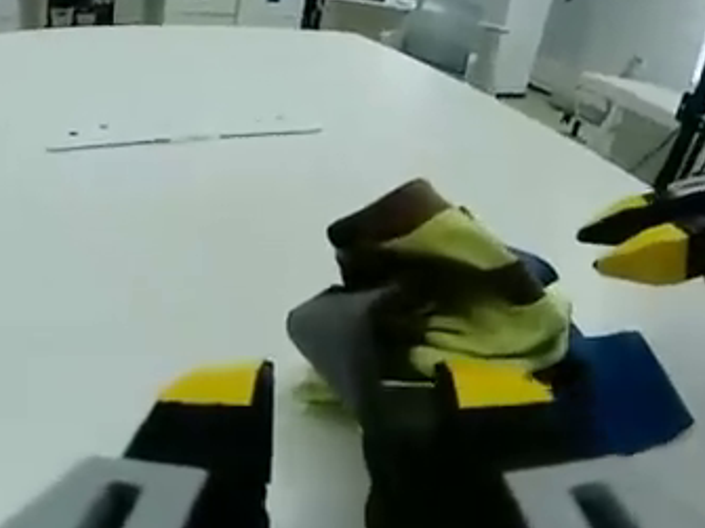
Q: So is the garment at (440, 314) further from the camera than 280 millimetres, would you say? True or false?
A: False.
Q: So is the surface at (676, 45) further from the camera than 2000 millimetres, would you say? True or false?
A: True.
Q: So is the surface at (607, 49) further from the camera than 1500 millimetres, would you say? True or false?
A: True.
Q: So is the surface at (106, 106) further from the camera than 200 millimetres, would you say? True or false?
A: True.
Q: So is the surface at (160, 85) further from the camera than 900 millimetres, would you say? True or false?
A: False.
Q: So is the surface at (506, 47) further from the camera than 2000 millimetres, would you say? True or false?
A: True.
